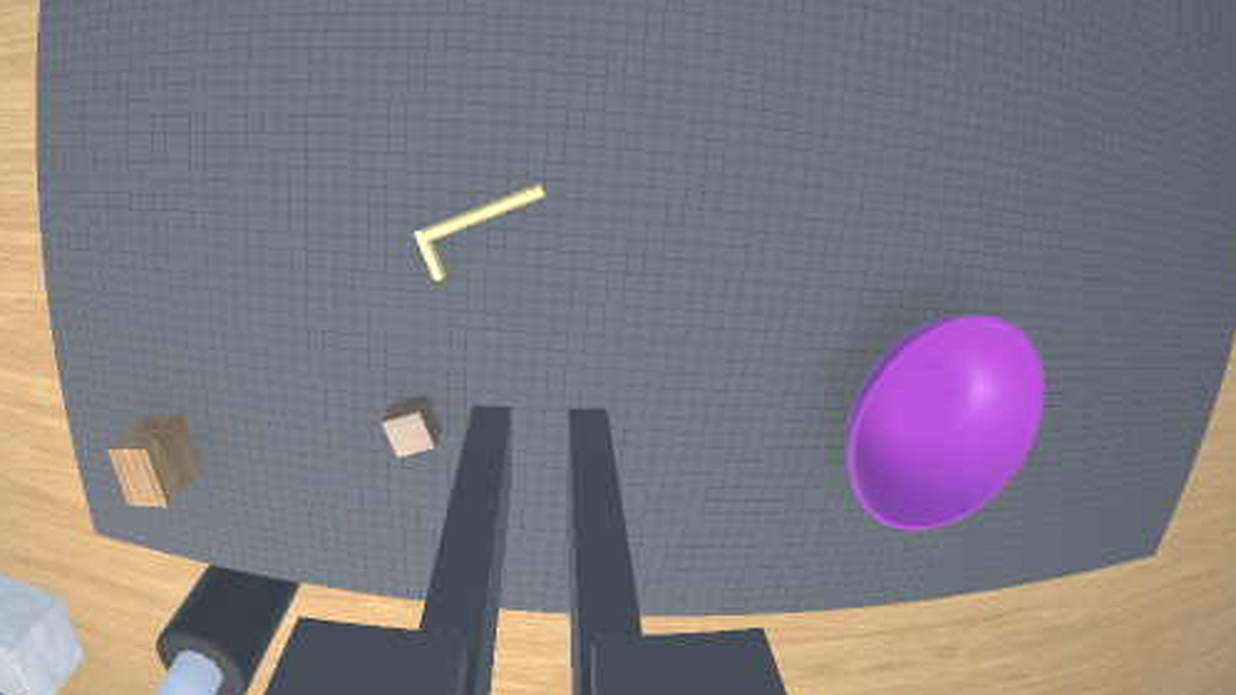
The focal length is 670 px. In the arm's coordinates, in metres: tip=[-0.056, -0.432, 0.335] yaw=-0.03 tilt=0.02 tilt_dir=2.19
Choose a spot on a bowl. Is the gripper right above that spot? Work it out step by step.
Bowl: pixel (944, 420)
Spot straight below the gripper: (553, 216)
Gap right in the image ≈ 0.270 m
Gap up in the image ≈ -0.130 m
Image right, in the arm's axes = (cos(yaw), sin(yaw)) = (cos(-0.03), sin(-0.03)) = (1.000, -0.030)
Image up, in the arm's axes = (-sin(yaw), cos(yaw)) = (0.030, 1.000)
Move = gap right × image right + gap up × image up = 0.270 × (1.000, -0.030) + (-0.130) × (0.030, 1.000) = (0.266, -0.138) m
Goal = tip + move = (-0.056, -0.432) + (0.266, -0.138) = (0.210, -0.570) m
Length of the move = √(0.266² + (-0.138)²) = 0.300 m
Lined up (within 0.02 m)? 0.300 ≥ 0.02, so no
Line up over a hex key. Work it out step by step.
Hex key: pixel (470, 219)
Spot straight below the gripper: (553, 216)
Gap right in the image ≈ -0.046 m
Gap up in the image ≈ -0.001 m
Image right, in the arm's axes = (cos(yaw), sin(yaw)) = (cos(-0.03), sin(-0.03)) = (1.000, -0.030)
Image up, in the arm's axes = (-sin(yaw), cos(yaw)) = (0.030, 1.000)
Move = gap right × image right + gap up × image up = -0.046 × (1.000, -0.030) + (-0.001) × (0.030, 1.000) = (-0.046, 0.000) m
Goal = tip + move = (-0.056, -0.432) + (-0.046, 0.000) = (-0.102, -0.432) m
Length of the move = √((-0.046)² + 0.000²) = 0.046 m
Lined up before the move (within 0.02 m)? 0.046 ≥ 0.02, so no
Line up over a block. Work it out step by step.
Block: pixel (413, 425)
Spot straight below the gripper: (553, 216)
Gap right in the image ≈ -0.079 m
Gap up in the image ≈ -0.119 m
Image right, in the arm's axes = (cos(yaw), sin(yaw)) = (cos(-0.03), sin(-0.03)) = (1.000, -0.030)
Image up, in the arm's axes = (-sin(yaw), cos(yaw)) = (0.030, 1.000)
Move = gap right × image right + gap up × image up = -0.079 × (1.000, -0.030) + (-0.119) × (0.030, 1.000) = (-0.083, -0.117) m
Goal = tip + move = (-0.056, -0.432) + (-0.083, -0.117) = (-0.139, -0.549) m
Length of the move = √((-0.083)² + (-0.117)²) = 0.143 m
Lined up before the move (within 0.02 m)? 0.143 ≥ 0.02, so no
